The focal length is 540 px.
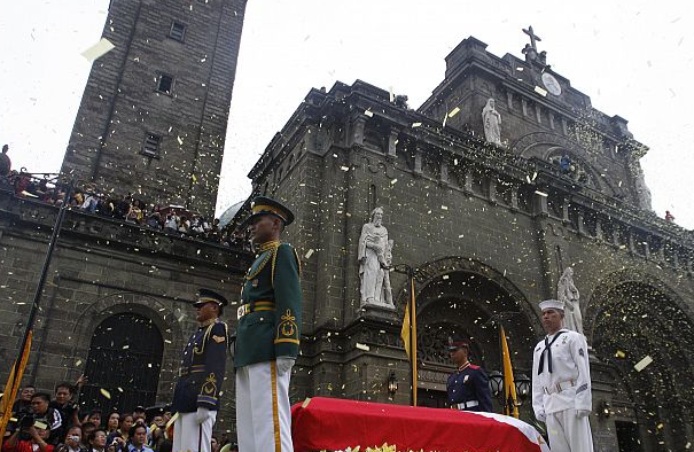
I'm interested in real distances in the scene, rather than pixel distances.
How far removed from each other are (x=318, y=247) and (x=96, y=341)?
6.38 m

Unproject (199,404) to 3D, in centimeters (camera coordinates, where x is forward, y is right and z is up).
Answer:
(556, -152, -183)

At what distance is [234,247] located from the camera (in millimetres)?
15325

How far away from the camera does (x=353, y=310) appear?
570 inches

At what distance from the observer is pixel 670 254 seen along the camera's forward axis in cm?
2439

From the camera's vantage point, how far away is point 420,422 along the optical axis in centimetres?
528

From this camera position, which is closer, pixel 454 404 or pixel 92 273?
pixel 454 404

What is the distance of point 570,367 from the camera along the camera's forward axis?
5611 mm

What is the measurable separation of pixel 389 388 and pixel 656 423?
15.9 m

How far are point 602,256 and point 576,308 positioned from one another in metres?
4.44

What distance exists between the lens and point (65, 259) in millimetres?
13604

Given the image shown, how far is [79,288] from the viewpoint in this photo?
1355 cm

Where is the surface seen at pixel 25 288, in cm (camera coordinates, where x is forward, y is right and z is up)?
(1278, -755, -147)

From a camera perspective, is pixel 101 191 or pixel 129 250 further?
pixel 101 191

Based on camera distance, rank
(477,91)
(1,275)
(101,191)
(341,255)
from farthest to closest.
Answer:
(477,91), (101,191), (341,255), (1,275)

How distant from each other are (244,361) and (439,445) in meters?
2.29

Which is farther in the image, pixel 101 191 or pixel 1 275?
pixel 101 191

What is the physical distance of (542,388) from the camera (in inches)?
231

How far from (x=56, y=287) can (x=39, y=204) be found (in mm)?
2093

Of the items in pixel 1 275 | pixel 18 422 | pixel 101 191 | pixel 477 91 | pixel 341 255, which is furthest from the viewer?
pixel 477 91

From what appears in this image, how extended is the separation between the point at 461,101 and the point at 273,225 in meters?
20.7

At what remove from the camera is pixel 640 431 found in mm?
21957

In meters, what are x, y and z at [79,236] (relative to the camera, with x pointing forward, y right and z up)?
(13.80, -6.79, -0.28)
